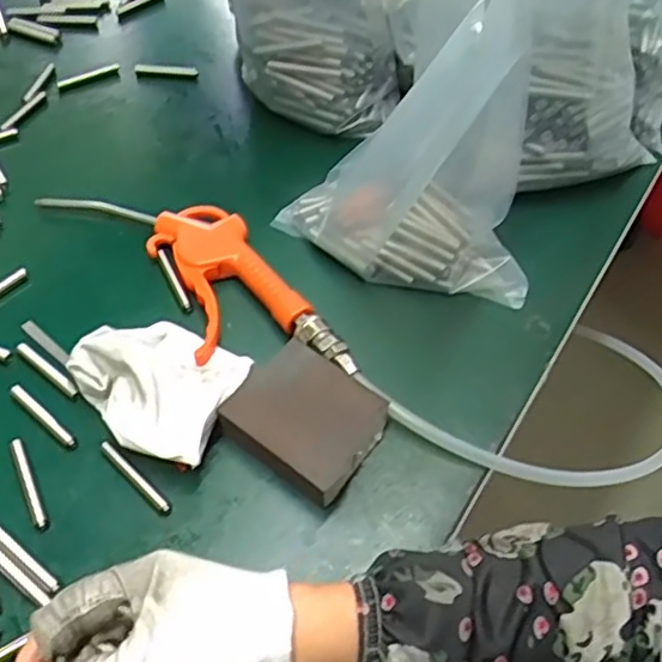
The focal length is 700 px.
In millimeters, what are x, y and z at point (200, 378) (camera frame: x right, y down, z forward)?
(-77, 28, 412)

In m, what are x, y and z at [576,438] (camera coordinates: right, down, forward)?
(0.254, 0.112, 0.728)

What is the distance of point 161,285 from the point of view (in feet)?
1.619

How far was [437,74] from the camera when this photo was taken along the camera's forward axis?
0.366 metres

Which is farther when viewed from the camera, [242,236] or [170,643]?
[242,236]

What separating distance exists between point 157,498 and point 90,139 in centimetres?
35.3

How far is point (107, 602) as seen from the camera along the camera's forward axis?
0.288 meters

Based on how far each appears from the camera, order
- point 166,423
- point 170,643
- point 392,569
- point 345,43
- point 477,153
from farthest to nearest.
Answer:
point 345,43, point 477,153, point 166,423, point 392,569, point 170,643

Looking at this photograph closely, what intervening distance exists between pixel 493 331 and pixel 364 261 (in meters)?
0.101

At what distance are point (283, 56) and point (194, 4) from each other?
0.266 meters

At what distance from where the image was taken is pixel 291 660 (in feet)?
0.915

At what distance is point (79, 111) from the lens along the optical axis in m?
0.627

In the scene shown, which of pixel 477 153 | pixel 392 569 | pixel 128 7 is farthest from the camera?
pixel 128 7

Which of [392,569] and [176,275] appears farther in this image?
[176,275]

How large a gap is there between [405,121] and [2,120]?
1.302ft

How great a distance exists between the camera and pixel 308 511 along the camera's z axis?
1.287 ft

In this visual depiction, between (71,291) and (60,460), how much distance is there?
135 mm

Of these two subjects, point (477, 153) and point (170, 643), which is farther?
point (477, 153)

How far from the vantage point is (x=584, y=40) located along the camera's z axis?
18.81 inches

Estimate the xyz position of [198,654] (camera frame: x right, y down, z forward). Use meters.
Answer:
(-0.052, 0.127, 0.274)

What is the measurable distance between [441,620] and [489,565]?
3.6 centimetres

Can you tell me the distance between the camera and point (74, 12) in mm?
722

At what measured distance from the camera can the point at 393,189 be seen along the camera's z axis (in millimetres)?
429
